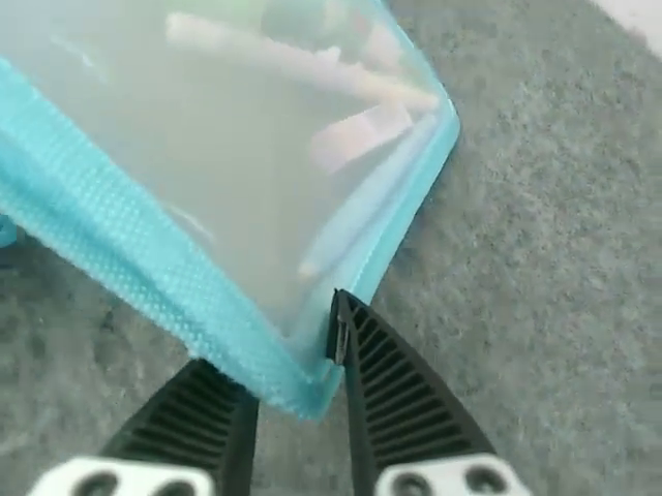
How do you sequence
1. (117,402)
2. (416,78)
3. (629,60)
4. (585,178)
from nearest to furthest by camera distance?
(117,402) → (416,78) → (585,178) → (629,60)

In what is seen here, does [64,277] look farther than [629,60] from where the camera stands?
No

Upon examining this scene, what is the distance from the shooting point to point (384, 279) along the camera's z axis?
0.692ft

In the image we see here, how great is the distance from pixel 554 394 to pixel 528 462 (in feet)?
0.112

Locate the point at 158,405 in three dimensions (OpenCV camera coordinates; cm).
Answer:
(-3.3, 2.9, 8.6)

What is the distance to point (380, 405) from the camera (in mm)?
94

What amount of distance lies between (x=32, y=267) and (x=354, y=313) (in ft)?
0.417

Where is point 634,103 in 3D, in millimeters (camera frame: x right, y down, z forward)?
(184, -91, 294)

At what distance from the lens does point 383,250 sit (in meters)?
0.194

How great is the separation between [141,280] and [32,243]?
11.5 cm

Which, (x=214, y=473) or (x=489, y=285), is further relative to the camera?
(x=489, y=285)

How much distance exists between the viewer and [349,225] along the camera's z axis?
19.6 cm

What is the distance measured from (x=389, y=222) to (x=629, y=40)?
24.2 cm

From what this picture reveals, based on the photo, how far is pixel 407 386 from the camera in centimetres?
9.7

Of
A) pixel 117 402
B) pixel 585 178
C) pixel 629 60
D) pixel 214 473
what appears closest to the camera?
pixel 214 473

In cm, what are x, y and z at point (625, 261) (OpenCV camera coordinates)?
(15.3, 0.7, 25.3)

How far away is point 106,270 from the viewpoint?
0.087m

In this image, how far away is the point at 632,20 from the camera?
30.7cm

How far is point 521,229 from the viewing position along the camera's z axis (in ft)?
0.789

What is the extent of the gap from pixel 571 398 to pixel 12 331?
23.4 cm

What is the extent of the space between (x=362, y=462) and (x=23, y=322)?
5.66 inches

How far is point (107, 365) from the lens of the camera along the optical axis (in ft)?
0.557

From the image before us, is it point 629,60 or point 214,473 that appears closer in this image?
point 214,473
